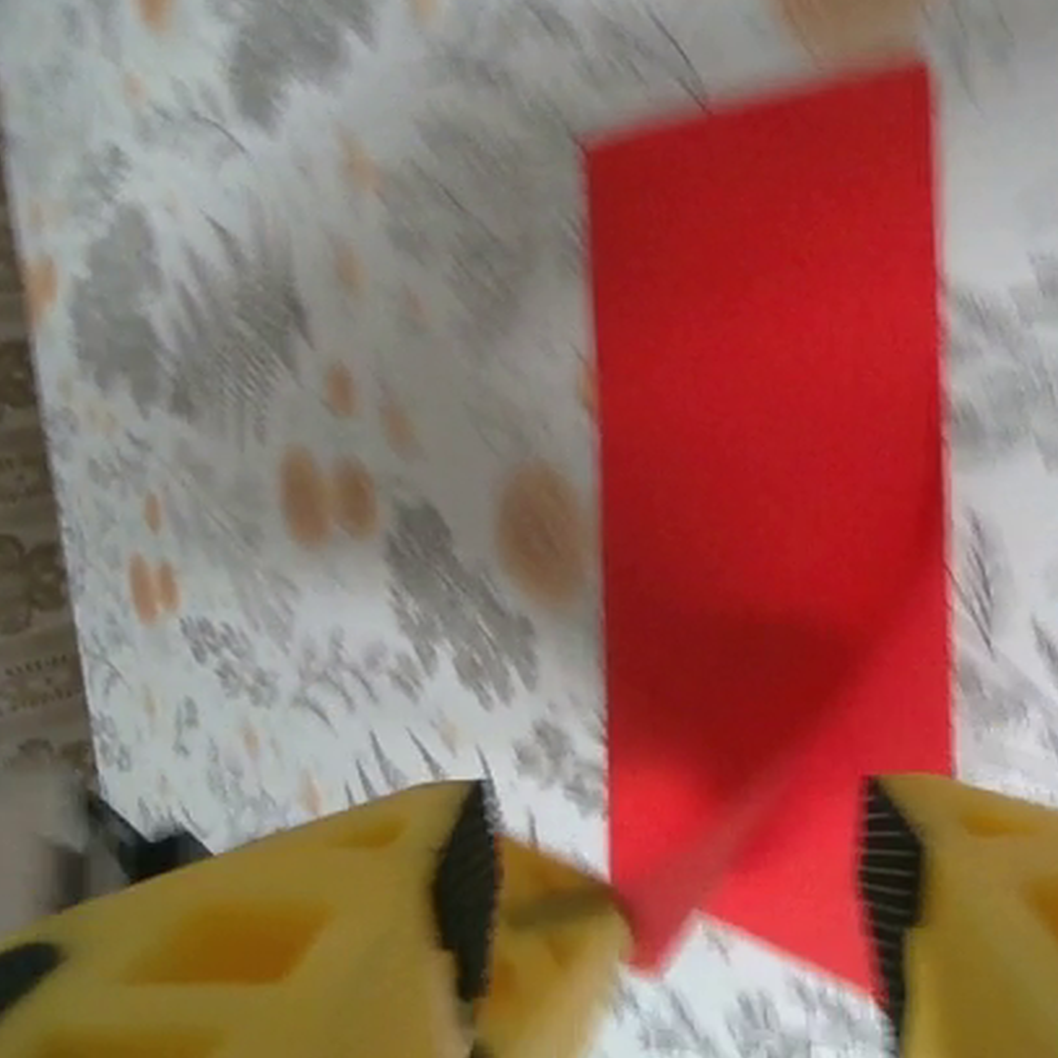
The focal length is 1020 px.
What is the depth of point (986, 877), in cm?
7.0
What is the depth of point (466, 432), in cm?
30.9
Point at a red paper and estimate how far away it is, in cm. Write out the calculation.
Pixel: (760, 230)
Opposite edges: (758, 104), (786, 949)
Apparent size = √((786 - 758)² + (949 - 104)²) = 845 px
Real size ≈ 19.4 cm
Distance = focal length × real size / apparent size = 1020 × 19.4 / 845 = 23.4 cm
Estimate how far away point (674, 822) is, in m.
0.261
